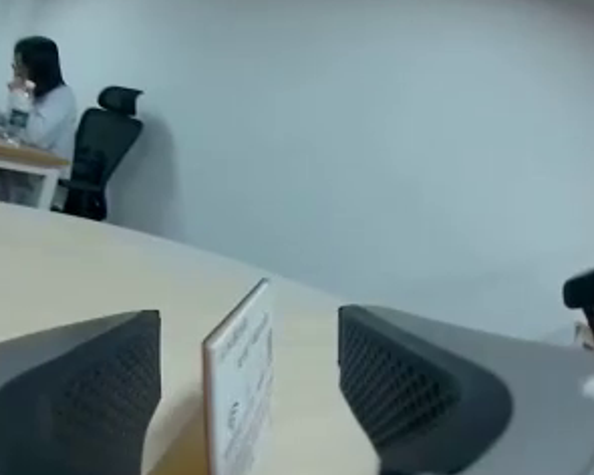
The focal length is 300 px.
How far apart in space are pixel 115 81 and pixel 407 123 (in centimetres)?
182.0

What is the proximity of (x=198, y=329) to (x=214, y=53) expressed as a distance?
1.63 m

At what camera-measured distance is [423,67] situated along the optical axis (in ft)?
4.11

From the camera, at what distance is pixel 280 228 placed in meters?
1.47

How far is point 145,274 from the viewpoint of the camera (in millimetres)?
398

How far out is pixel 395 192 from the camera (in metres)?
1.35

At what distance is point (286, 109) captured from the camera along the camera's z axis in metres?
1.41

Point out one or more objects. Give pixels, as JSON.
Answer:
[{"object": "card stand", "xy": [242, 409]}]

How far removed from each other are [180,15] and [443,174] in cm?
177.3

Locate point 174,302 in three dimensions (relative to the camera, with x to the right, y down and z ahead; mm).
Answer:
(-148, 86, 364)

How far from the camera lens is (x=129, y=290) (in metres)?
0.34

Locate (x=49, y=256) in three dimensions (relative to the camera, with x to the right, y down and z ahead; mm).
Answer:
(-299, 40, 309)

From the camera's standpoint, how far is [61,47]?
1.71 meters

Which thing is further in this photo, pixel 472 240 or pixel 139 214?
pixel 139 214

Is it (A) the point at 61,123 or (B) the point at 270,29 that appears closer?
(A) the point at 61,123

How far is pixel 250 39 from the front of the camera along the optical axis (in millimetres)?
1402

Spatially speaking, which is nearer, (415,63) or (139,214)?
(415,63)

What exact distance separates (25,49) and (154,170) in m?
0.93
